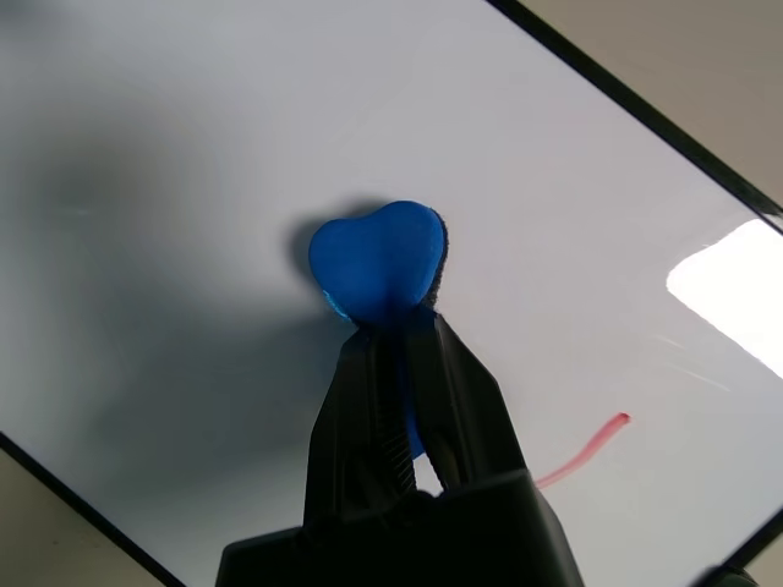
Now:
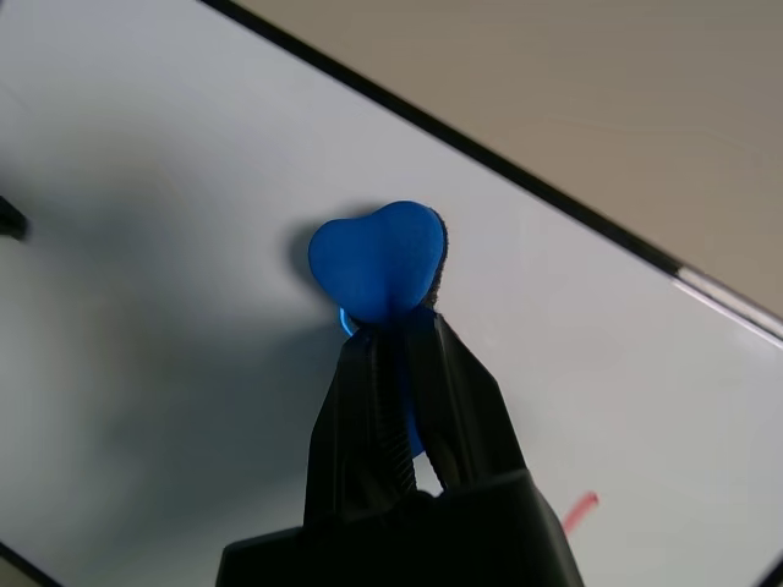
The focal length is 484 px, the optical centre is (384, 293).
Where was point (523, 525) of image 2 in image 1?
on the gripper
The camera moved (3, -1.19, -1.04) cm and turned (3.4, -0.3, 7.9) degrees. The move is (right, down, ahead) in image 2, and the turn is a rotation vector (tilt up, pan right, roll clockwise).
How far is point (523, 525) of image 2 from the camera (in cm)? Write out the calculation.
Same point in image 1: it moves with the camera, so can't triangulate
Depth by eye ~ 6.0 cm
